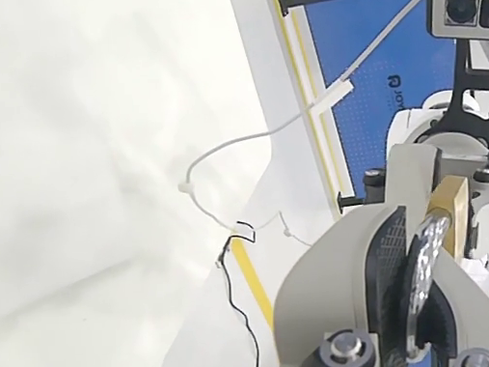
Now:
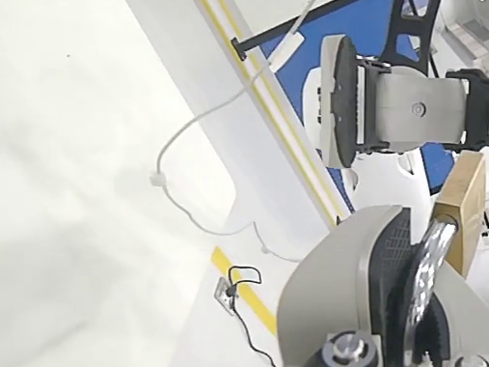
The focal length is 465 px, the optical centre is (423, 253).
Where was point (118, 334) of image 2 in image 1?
[146, 284]
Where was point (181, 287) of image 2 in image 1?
[209, 245]
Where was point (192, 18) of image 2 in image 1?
out of view
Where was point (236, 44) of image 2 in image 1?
out of view
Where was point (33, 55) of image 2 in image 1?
out of view
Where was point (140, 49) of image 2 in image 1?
out of view
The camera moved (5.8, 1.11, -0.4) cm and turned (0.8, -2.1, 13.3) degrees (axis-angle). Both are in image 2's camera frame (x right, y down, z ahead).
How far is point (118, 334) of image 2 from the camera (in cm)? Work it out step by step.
In image 1: (146, 284)
Lens distortion: too large to triangulate
Depth by eye ≈ 37.7 cm
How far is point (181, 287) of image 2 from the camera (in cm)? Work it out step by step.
In image 1: (209, 245)
Lens distortion: small
Without the rotation = (209, 245) rotated by (-0.8, 2.1, -13.3) degrees = (234, 298)
Parallax in x = 234 - 181 = 53 px
Pixels from centre = 234 - 423 = -189 px
Depth = (focal length * move right - pixels from centre * move ahead) / parallax = (465 * 5.8 - (-189) * (-0.4)) / 53 = (2697 - 75.6) / 53 = 2621.4 / 53 = 49.5 cm
